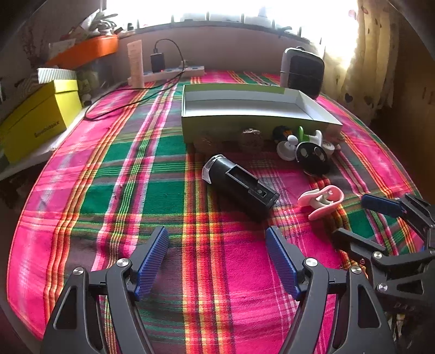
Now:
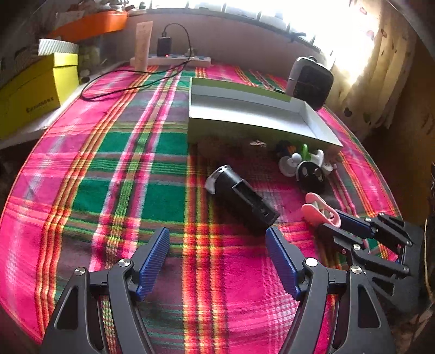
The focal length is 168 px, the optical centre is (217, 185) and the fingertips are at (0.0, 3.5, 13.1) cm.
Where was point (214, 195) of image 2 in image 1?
[211, 184]
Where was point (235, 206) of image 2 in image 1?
[231, 191]
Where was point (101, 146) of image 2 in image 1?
[106, 157]
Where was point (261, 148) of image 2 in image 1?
[256, 137]
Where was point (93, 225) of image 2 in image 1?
[99, 225]
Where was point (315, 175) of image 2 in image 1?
[316, 155]
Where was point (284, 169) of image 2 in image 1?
[283, 154]
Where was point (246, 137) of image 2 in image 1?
[241, 129]
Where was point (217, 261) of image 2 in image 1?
[217, 248]
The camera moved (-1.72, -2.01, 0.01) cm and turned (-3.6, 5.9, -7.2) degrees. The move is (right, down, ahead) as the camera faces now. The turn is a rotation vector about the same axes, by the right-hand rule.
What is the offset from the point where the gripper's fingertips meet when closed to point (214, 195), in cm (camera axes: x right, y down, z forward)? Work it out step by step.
In image 1: (211, 184)
Lens distortion: small
Without the rotation = (211, 184) rotated by (3.6, -5.9, 7.2) degrees = (194, 172)
Parallax in y = 172 − 195 = -23 px
Pixels from centre = 172 − 185 = -13 px
Depth = (focal length × move down − pixels from centre × move ahead) / parallax = (168 × (-2.01) − (-13) × 0.01) / (-23) = (-337.68 − (-0.13)) / (-23) = -337.55 / (-23) = 14.7 cm
Right of the camera = (x − centre x) × depth / focal length = (214 − 217) × 14.7 / 168 = -0.3 cm
Down from the camera = (y − centre y) × depth / focal length = (195 − 185) × 14.7 / 168 = 0.9 cm
Offset = (right, down, depth) − fingertips = (-0.3, 0.9, 14.7) − (0.0, 3.5, 13.1) = (-0.3, -2.6, 1.6) cm
Between the fingers? no
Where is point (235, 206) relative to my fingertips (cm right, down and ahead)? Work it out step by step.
In image 1: (231, 191)
Lens distortion: small
Without the rotation = (231, 191) rotated by (3.6, -5.9, 7.2) degrees = (214, 181)
Parallax in y = 181 − 206 = -25 px
Pixels from centre = 181 − 185 = -4 px
Depth = (focal length × move down − pixels from centre × move ahead) / parallax = (168 × (-2.01) − (-4) × 0.01) / (-25) = (-337.68 − (-0.04)) / (-25) = -337.64 / (-25) = 13.5 cm
Right of the camera = (x − centre x) × depth / focal length = (235 − 217) × 13.5 / 168 = 1.4 cm
Down from the camera = (y − centre y) × depth / focal length = (206 − 185) × 13.5 / 168 = 1.7 cm
Offset = (right, down, depth) − fingertips = (1.4, 1.7, 13.5) − (0.0, 3.5, 13.1) = (1.4, -1.8, 0.4) cm
Between the fingers? maybe
